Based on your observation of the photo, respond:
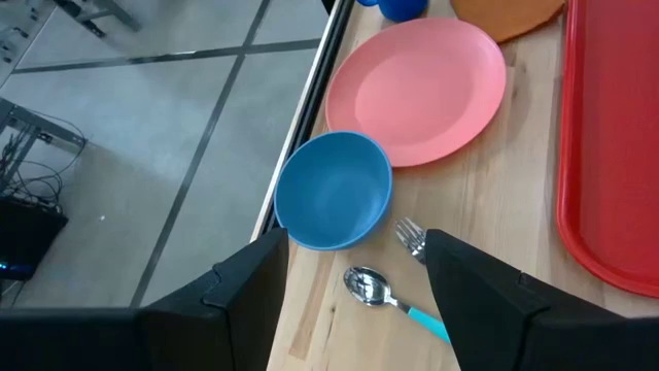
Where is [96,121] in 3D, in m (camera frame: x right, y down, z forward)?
(-1.845, -0.527, 2.585)

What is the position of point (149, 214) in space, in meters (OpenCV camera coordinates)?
(-1.047, 0.152, 1.907)

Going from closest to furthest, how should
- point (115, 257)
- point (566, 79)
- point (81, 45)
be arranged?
point (566, 79) → point (115, 257) → point (81, 45)

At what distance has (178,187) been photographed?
190.2 centimetres

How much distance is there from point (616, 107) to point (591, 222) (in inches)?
5.36

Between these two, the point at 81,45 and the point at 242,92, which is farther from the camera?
the point at 81,45

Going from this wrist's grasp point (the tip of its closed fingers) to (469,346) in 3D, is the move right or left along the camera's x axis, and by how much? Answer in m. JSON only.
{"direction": "right", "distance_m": 0.023}

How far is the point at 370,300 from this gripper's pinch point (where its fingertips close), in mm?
295

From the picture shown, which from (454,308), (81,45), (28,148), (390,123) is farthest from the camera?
(81,45)

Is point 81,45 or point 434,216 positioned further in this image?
point 81,45

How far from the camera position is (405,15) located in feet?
1.733

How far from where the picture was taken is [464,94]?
17.53 inches

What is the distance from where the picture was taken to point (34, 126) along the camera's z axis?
7.576ft

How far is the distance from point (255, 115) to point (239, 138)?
0.156 metres

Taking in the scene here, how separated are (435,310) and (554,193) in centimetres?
18.1

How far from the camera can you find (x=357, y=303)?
39.6 cm

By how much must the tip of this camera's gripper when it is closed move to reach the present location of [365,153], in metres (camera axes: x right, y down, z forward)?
(0.031, -0.063, 0.303)

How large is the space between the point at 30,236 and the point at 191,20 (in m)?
1.883

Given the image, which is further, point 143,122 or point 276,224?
point 143,122

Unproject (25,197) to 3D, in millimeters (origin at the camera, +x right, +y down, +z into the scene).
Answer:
(-2155, 63, 2318)

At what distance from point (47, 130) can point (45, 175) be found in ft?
1.300

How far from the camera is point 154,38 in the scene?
2.722 m

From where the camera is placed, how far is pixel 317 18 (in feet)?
6.474

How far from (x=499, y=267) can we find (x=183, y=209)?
1935 mm

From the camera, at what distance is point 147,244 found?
1820mm

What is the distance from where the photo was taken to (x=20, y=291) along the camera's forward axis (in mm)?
2141

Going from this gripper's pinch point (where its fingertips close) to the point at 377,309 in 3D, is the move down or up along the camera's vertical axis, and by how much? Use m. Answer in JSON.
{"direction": "down", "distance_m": 0.121}
